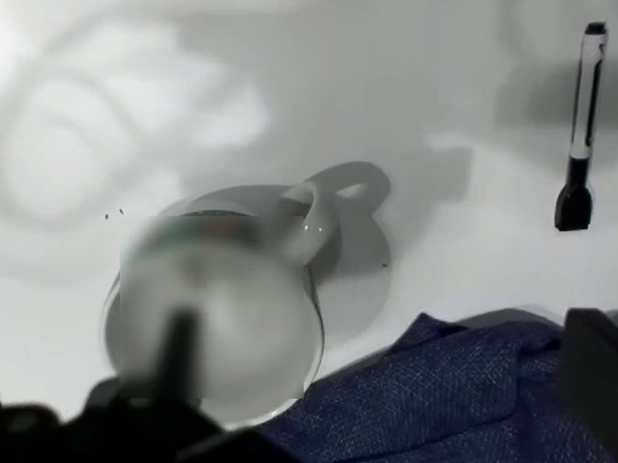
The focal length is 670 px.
| the low white handled cup seen at (x=248, y=320) depth estimate | 36cm |
| excess range of the spot at pixel (x=318, y=284) relative to the spot at pixel (x=314, y=63) | 6cm |
| the spot at pixel (x=208, y=264) z distance from camera | 34cm |
| camera-to-spot at pixel (x=515, y=64) distance | 39cm |
| the spot at pixel (x=263, y=353) observed depth | 39cm |
| the spot at pixel (x=332, y=246) depth value | 43cm |
| the spot at pixel (x=332, y=246) ↔ the low white handled cup seen at (x=248, y=320) distance | 9cm |
